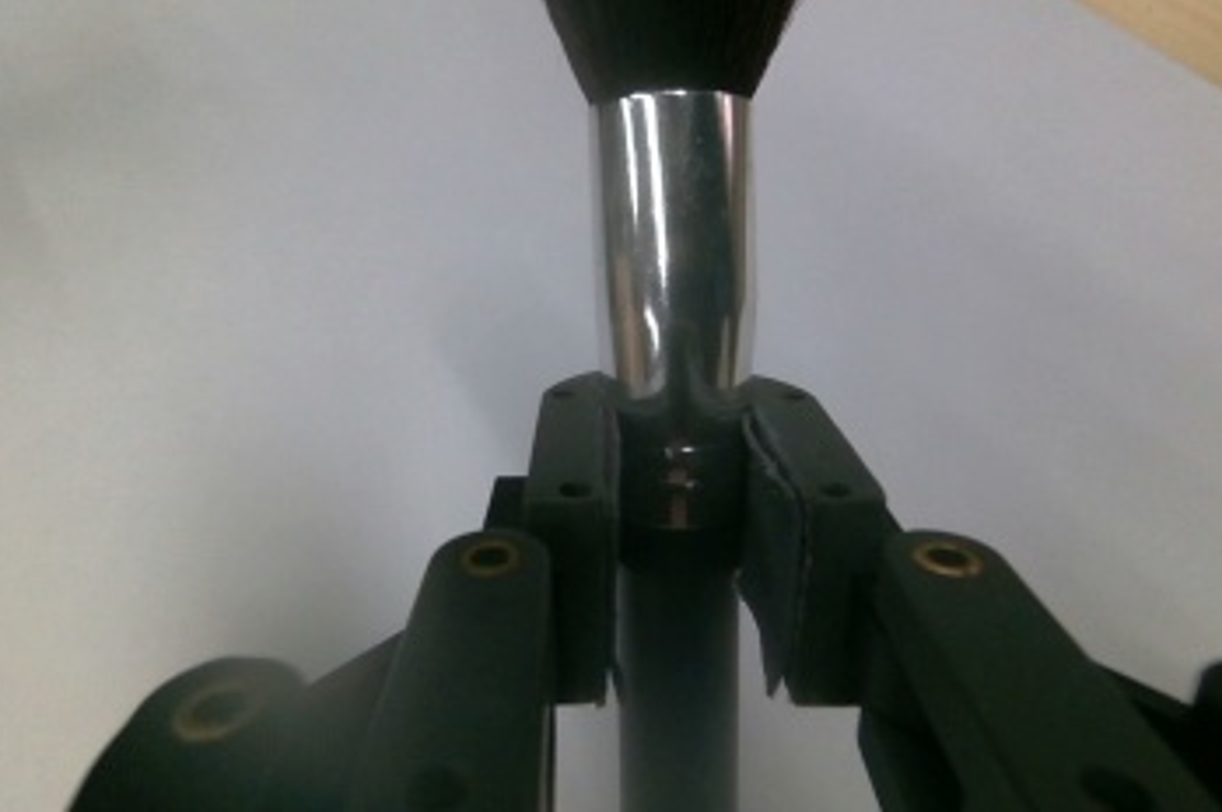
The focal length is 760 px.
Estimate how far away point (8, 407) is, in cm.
22.1
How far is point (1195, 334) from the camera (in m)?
0.191
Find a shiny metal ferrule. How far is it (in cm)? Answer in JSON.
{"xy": [670, 134], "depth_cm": 7.1}
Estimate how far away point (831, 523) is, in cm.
7.0
